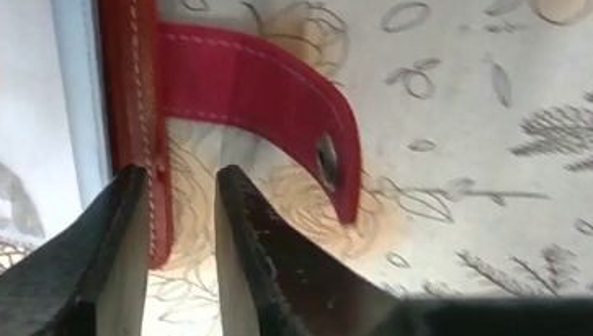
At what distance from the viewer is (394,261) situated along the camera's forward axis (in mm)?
162

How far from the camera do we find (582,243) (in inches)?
6.01

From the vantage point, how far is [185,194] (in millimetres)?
160

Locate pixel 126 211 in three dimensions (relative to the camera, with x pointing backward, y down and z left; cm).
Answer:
(-11.6, 0.7, 2.8)

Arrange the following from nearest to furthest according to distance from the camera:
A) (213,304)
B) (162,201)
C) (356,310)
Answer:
(356,310) → (162,201) → (213,304)

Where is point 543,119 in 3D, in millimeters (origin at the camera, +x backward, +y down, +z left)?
(-138, -9, -45)

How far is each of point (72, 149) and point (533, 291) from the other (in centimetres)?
10.1

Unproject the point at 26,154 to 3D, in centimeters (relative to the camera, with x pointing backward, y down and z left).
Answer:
(-14.6, -0.3, 5.8)

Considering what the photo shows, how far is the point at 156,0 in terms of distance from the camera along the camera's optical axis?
13.1 cm

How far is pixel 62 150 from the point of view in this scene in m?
0.14

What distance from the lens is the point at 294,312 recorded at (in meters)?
0.08

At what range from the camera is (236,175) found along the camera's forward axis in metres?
0.14

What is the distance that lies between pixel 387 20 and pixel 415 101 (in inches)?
0.69

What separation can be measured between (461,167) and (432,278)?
30mm

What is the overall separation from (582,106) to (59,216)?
0.11m

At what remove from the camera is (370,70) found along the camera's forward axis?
13.7cm

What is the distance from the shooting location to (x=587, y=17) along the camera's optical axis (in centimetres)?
12.6

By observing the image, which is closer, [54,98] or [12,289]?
[12,289]

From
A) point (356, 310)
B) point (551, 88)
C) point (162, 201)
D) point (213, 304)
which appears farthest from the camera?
point (213, 304)

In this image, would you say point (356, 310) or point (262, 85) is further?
point (262, 85)

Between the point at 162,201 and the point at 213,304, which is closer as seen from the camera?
the point at 162,201

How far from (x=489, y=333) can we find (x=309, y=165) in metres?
0.11

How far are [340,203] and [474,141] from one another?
0.093 feet
